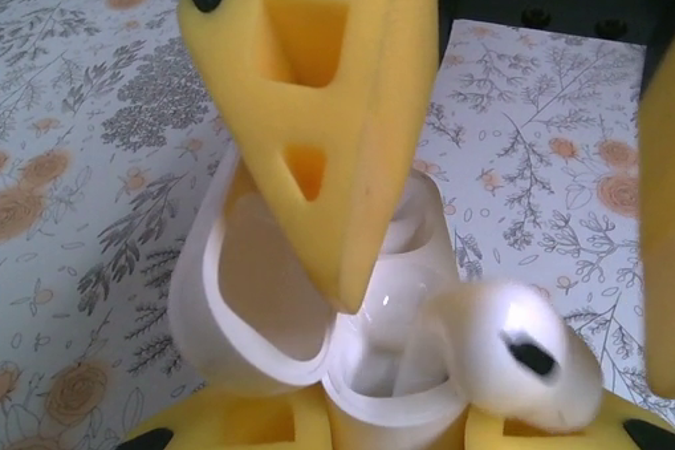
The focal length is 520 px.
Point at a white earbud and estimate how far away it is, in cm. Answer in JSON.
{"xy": [508, 352], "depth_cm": 5.7}
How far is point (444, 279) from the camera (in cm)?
8.2
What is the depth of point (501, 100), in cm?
41.3
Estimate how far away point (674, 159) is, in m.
0.066
